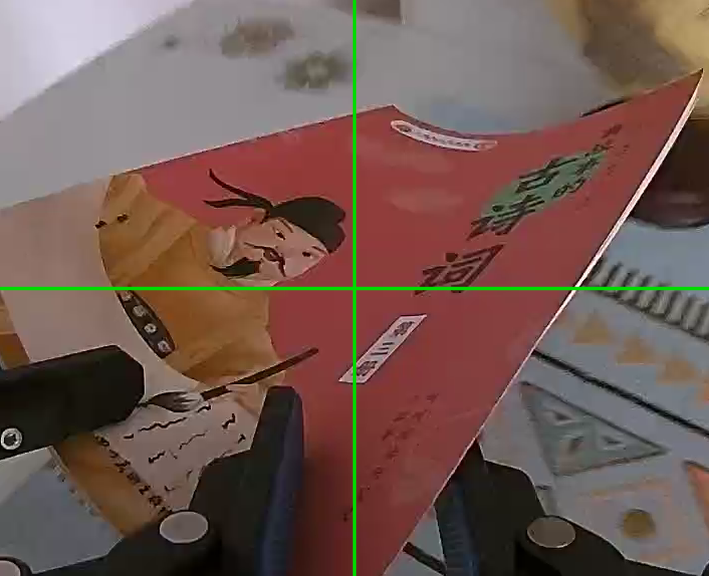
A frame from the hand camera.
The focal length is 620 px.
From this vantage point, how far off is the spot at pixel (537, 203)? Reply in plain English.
The spot at pixel (537, 203) sits about 16.6 cm away.
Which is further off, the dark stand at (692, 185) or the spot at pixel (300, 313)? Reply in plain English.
That would be the dark stand at (692, 185).
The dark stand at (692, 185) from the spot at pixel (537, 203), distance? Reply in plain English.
Somewhere around 28.4 cm.
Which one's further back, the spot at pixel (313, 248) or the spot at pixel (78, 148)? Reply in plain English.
The spot at pixel (78, 148) is the more distant one.
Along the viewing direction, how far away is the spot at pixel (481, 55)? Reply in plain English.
The depth is 54.5 cm.
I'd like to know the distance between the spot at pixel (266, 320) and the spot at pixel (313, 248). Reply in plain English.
That's roughly 3.1 cm.
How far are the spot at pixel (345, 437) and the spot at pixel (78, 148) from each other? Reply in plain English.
Best guess: 49.0 cm.
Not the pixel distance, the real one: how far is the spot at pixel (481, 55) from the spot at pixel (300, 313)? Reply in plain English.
Estimated: 45.6 cm.
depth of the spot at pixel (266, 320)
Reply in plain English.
I'd estimate 17.3 cm.
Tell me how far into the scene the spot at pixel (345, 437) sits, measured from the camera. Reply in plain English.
The depth is 12.8 cm.
